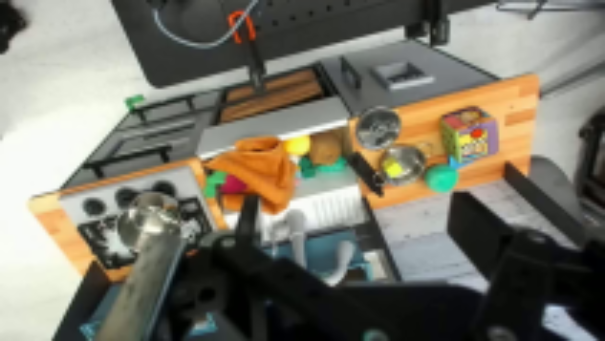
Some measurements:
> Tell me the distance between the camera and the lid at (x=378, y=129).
29.1 in
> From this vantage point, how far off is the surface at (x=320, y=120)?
30.2 in
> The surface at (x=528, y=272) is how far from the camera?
3.4 in
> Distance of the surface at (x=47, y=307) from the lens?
67.7 in
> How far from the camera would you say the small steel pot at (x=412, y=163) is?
31.3 in
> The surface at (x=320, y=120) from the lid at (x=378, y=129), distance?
5.0 in
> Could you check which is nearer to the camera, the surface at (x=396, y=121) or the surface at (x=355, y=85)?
the surface at (x=396, y=121)
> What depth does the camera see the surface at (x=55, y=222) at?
31.4 in
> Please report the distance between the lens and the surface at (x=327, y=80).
39.9 in
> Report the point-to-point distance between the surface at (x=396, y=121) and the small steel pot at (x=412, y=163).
4.7 in
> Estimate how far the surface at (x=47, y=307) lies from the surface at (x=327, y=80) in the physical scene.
70.3 in
